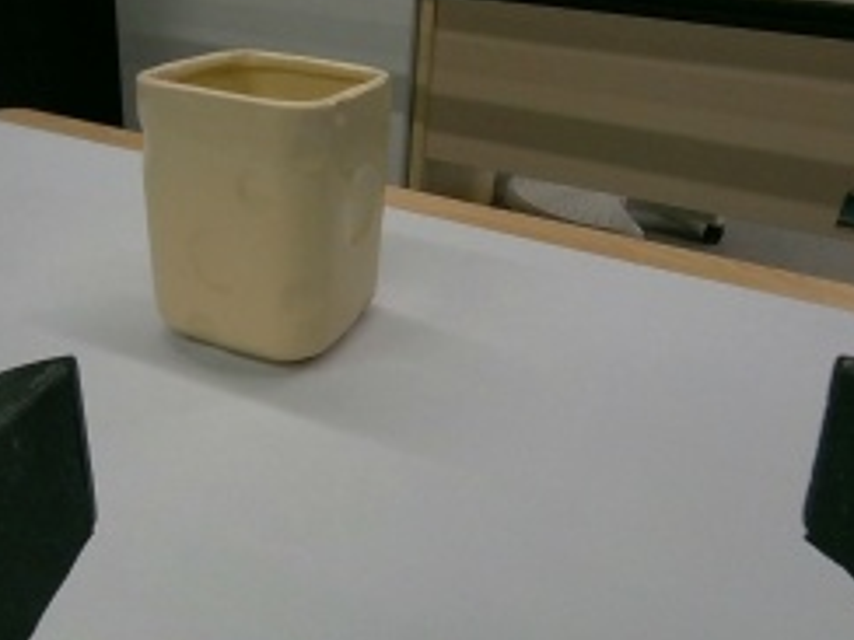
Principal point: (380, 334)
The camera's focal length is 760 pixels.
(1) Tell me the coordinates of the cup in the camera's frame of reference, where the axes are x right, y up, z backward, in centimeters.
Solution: -4.0, 7.3, -26.1
